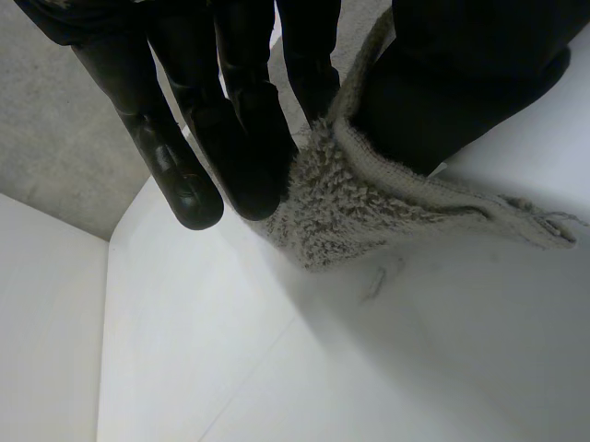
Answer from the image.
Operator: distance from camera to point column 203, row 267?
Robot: Roughly 29.6 centimeters from the viewpoint.
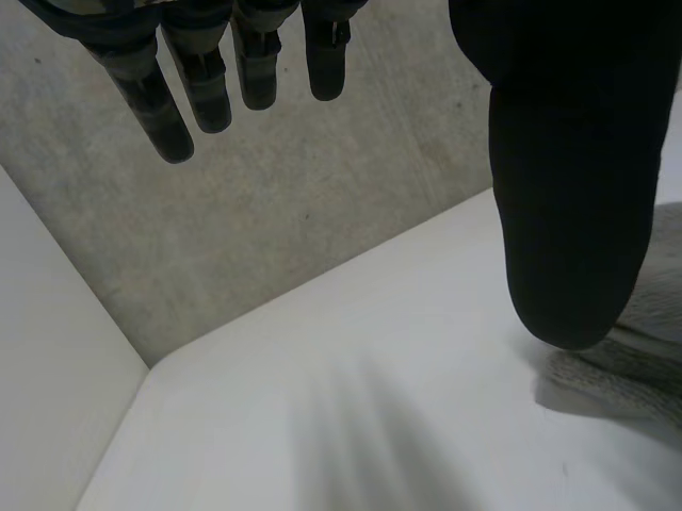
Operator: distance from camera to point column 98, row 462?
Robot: Roughly 48.2 centimeters from the viewpoint.
